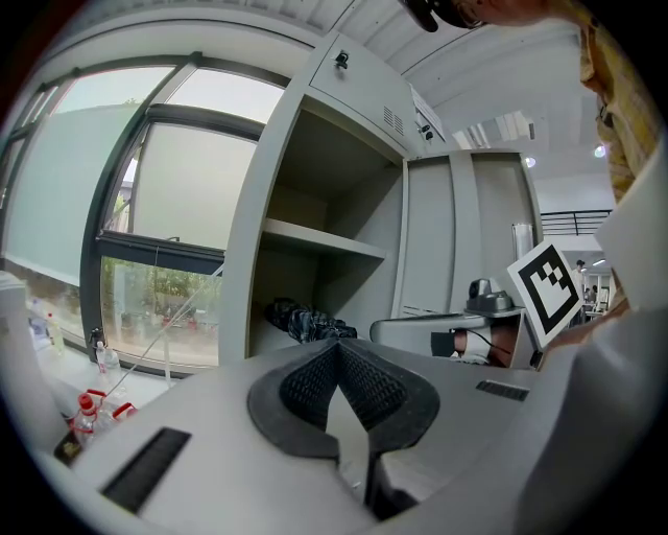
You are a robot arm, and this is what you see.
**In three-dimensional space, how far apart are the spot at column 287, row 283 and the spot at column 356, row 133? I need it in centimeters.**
52.3 centimeters

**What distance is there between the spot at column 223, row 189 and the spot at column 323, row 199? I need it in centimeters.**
Roughly 59.1 centimeters in a straight line.

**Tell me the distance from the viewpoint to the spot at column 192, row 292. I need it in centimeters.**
The depth is 69.1 centimeters.

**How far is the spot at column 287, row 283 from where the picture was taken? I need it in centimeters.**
I'd estimate 59.3 centimeters.

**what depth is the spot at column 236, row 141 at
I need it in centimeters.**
73.9 centimeters, roughly.

